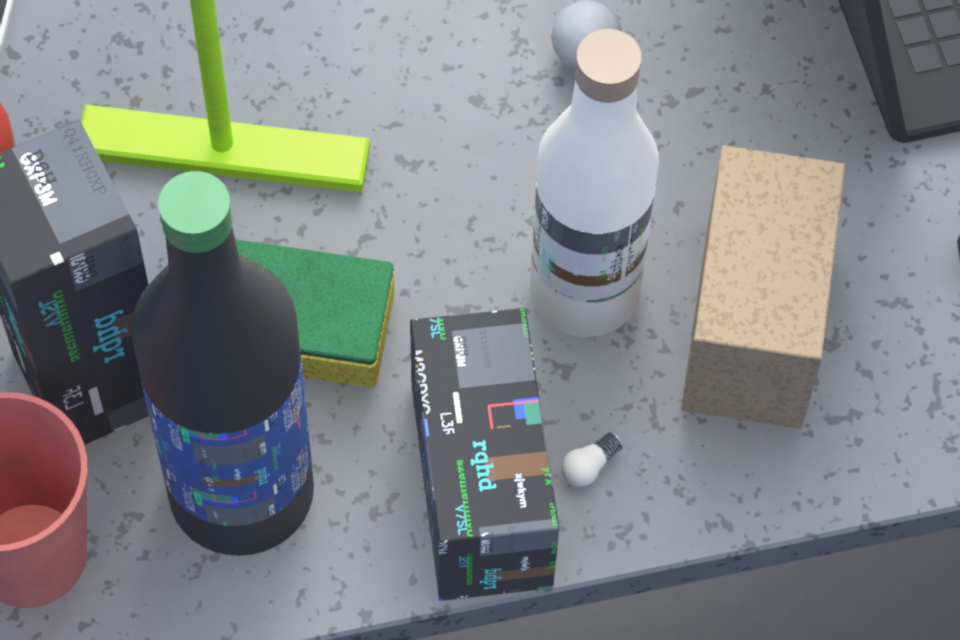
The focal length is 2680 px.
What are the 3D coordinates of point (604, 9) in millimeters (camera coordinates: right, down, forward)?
(69, -173, 1493)

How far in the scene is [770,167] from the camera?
54.80 inches

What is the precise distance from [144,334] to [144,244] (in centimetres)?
25.4

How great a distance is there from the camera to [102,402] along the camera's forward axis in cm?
137.6

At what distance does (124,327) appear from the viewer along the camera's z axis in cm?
132.0

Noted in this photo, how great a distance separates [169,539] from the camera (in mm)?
1384

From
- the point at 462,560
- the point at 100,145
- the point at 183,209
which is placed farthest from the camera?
the point at 100,145

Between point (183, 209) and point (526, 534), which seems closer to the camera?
point (183, 209)

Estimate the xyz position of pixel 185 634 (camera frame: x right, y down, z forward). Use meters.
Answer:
(-0.149, 0.159, 1.360)

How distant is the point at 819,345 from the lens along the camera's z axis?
1.345 m

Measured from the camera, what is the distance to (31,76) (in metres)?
1.510

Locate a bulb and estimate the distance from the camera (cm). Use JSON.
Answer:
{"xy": [590, 459], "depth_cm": 138.7}

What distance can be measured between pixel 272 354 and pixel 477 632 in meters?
1.065

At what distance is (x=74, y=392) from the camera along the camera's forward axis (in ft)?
4.435

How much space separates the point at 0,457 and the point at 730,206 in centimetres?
39.2

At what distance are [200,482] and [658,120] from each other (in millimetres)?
364

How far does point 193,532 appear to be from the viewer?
1.371 m
